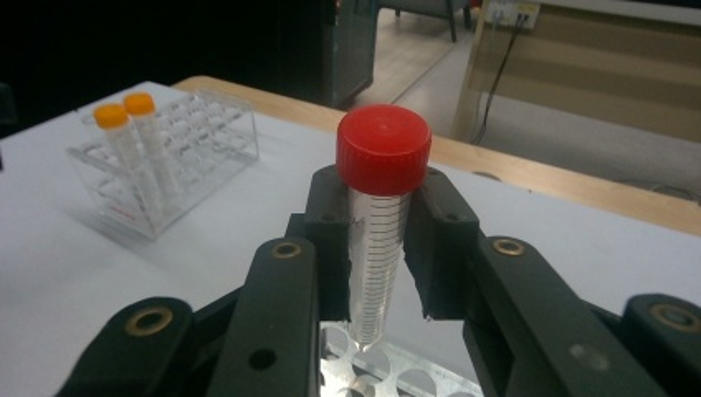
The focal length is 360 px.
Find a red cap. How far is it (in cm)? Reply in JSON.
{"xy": [382, 141], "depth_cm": 7.9}
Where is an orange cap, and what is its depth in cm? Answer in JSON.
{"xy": [139, 105], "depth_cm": 27.7}
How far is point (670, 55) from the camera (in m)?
1.140
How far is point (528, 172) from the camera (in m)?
0.470
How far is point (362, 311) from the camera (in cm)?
11.6
